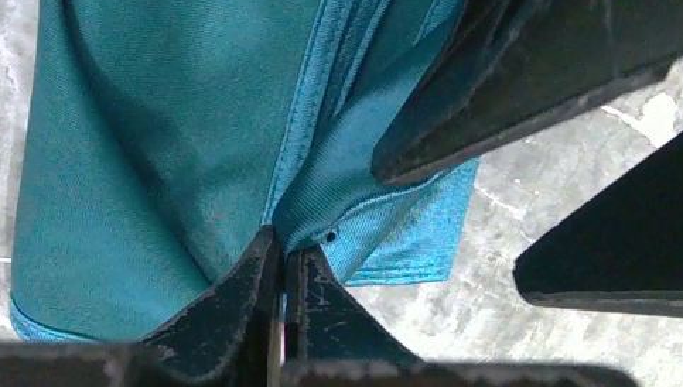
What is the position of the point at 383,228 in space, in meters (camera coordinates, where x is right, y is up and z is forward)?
(0.011, -0.009, 0.165)

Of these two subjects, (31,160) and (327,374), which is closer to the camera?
(327,374)

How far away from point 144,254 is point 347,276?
0.180ft

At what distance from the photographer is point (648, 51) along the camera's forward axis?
6.3 cm

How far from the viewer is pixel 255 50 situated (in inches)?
5.91

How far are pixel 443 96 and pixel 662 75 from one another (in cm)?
3.7

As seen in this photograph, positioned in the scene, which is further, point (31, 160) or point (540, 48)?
point (31, 160)

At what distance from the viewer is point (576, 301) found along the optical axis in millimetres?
121

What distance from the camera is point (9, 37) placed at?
0.142m

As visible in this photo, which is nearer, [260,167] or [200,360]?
[200,360]

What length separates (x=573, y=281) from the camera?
0.399ft

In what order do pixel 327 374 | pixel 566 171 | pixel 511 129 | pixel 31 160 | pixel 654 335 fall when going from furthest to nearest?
pixel 654 335 → pixel 566 171 → pixel 31 160 → pixel 511 129 → pixel 327 374

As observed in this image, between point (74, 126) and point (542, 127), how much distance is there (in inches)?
4.22

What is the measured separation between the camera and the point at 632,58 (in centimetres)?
6.5

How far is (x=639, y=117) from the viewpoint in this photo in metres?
0.193

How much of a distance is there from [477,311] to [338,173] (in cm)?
10.3

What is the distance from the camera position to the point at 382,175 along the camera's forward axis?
11.9 centimetres

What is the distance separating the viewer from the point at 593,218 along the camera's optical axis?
128 mm

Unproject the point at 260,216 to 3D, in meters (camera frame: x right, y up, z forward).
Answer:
(-0.022, -0.006, 0.166)

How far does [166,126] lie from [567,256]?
0.100m

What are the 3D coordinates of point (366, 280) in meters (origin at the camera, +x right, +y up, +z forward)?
(0.008, -0.028, 0.199)

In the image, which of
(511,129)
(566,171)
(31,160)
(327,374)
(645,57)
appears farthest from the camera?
(566,171)

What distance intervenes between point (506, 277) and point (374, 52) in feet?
0.336
